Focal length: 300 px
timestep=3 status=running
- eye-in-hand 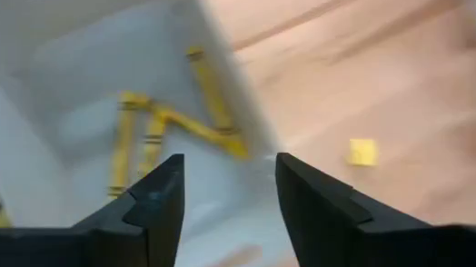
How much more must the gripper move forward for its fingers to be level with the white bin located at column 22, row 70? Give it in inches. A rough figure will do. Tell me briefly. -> Close to 4 in.
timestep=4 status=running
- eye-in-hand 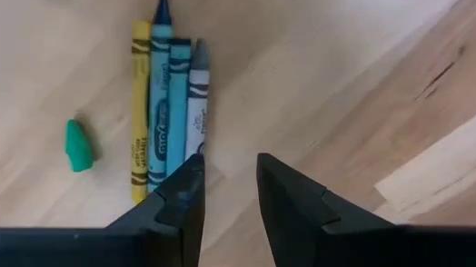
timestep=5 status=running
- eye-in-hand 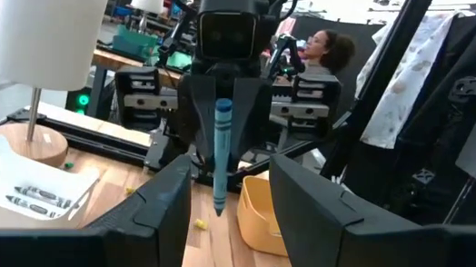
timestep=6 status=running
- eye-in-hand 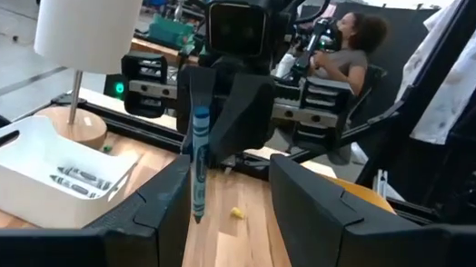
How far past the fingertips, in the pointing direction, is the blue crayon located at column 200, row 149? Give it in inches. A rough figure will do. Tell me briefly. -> I'd say 2 in.
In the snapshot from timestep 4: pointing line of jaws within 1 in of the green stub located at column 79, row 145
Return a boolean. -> False
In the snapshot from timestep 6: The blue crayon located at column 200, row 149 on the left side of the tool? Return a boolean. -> True
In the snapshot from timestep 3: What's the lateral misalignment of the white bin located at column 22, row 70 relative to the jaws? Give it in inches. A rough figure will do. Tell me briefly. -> That's 5 in to the left.
